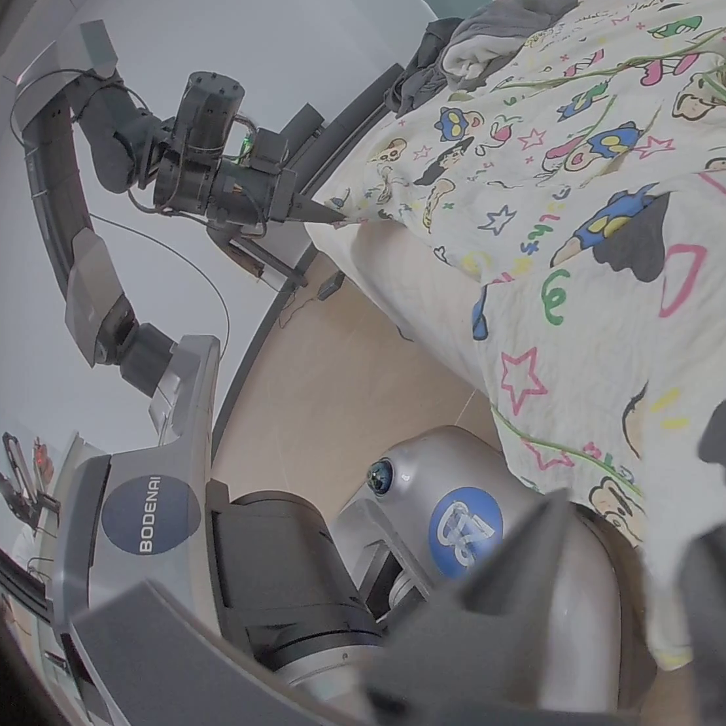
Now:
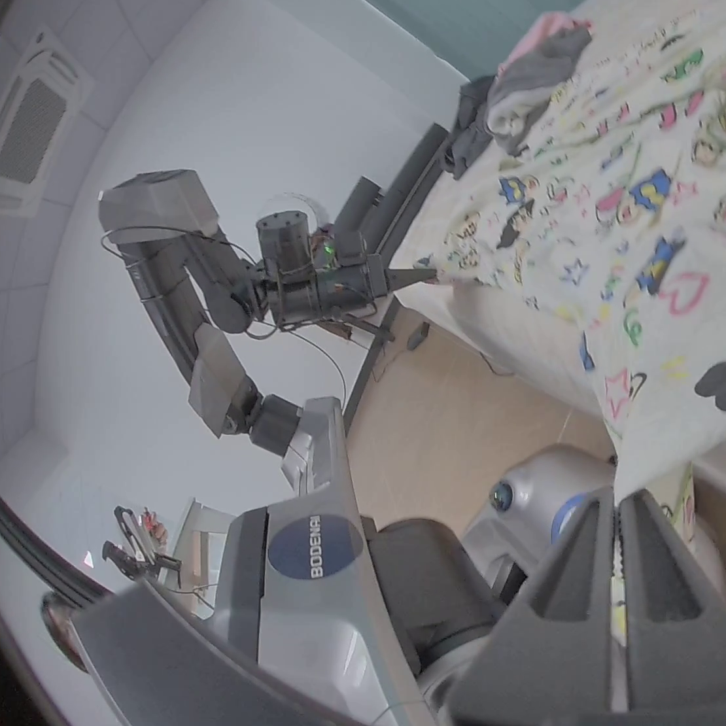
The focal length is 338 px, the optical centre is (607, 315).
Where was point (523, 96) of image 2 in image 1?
[490, 41]
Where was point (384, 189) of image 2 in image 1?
[327, 122]
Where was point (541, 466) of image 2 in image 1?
[430, 447]
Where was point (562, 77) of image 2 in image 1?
[540, 28]
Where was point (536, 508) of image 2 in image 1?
[417, 494]
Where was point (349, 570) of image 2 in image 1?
[180, 549]
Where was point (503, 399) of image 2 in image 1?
[408, 367]
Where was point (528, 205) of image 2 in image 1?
[465, 143]
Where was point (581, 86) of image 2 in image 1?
[559, 34]
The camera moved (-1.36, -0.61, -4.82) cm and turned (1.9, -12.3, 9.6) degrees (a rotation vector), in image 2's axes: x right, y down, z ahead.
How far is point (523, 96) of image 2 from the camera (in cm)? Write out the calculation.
Match in image 1: (490, 41)
Lens distortion: too large to triangulate
Estimated depth ≈ 54.2 cm
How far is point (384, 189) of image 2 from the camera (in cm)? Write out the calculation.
Match in image 1: (327, 122)
Lens distortion: too large to triangulate
Estimated depth ≈ 216.1 cm
